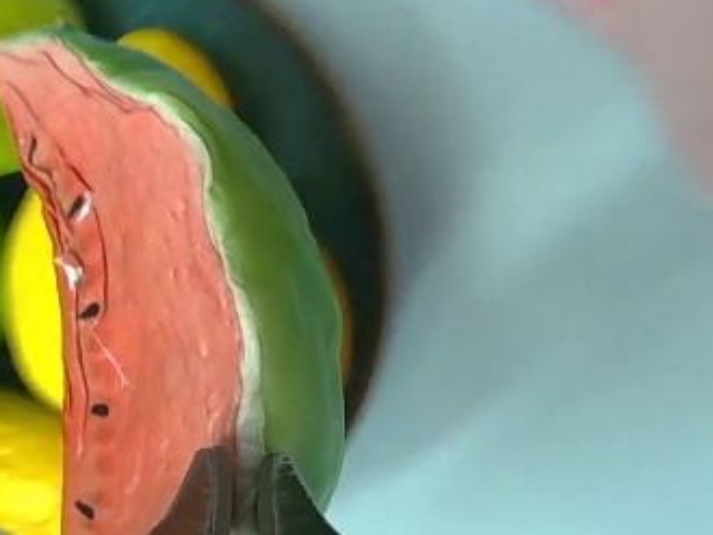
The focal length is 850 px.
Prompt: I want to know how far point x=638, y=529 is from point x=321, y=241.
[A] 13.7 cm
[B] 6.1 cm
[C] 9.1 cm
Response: A

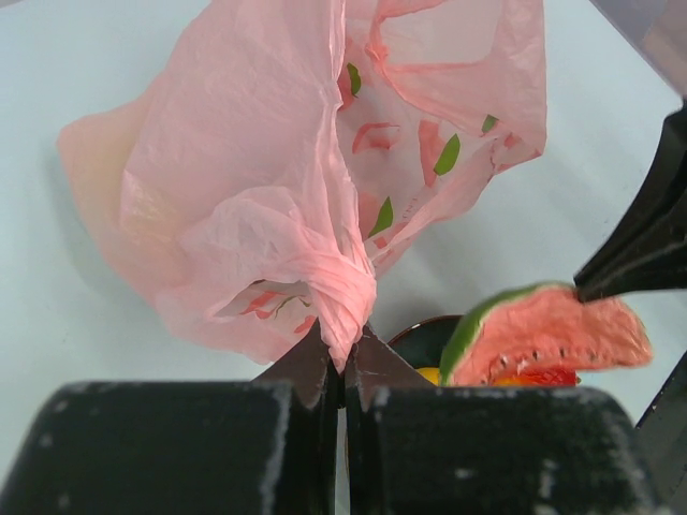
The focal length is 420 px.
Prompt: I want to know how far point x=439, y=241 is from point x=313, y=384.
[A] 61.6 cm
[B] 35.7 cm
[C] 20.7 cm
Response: B

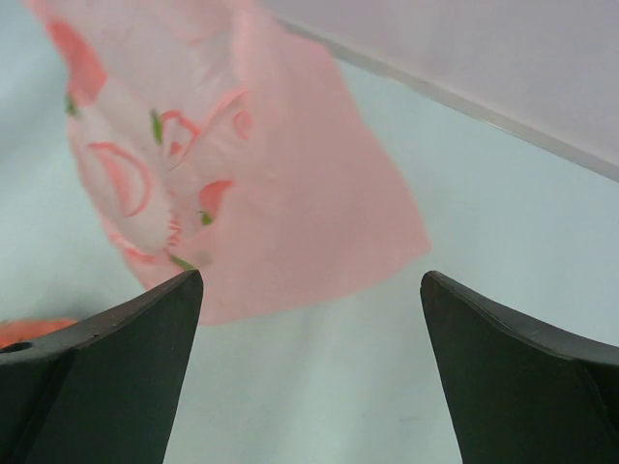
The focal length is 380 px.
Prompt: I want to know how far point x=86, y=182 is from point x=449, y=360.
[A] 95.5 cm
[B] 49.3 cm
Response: B

